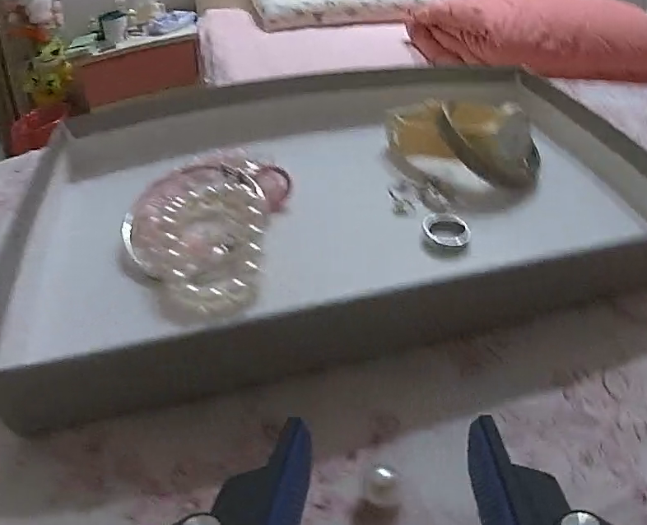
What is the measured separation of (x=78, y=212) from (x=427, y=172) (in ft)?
0.656

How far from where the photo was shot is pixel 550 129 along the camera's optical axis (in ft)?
1.039

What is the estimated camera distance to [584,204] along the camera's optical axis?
0.832ft

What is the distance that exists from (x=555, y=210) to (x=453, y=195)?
0.056 meters

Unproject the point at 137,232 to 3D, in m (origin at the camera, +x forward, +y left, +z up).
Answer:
(0.231, 0.089, 0.015)

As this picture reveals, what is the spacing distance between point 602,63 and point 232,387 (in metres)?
1.287

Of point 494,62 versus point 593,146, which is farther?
point 494,62

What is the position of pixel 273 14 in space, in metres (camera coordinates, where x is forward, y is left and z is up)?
(1.590, 0.191, 0.852)

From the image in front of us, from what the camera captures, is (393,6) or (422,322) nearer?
(422,322)

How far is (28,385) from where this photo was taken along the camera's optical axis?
14.2 cm

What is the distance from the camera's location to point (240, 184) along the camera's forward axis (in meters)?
0.251

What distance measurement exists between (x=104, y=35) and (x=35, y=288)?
6.113ft

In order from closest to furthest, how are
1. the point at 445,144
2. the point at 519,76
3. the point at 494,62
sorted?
the point at 445,144, the point at 519,76, the point at 494,62

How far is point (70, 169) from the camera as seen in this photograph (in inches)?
11.43

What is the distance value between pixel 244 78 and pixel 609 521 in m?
1.322

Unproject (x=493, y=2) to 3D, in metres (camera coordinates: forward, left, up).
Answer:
(1.138, -0.414, 0.686)

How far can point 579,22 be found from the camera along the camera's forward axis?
3.497 feet

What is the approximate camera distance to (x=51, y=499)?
0.138m

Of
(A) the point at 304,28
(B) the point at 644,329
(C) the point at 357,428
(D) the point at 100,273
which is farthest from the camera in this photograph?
(A) the point at 304,28

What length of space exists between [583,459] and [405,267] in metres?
0.110

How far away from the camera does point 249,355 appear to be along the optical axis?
15.8 centimetres

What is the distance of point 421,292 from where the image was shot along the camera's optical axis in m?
0.160

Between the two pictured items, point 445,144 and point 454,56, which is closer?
point 445,144
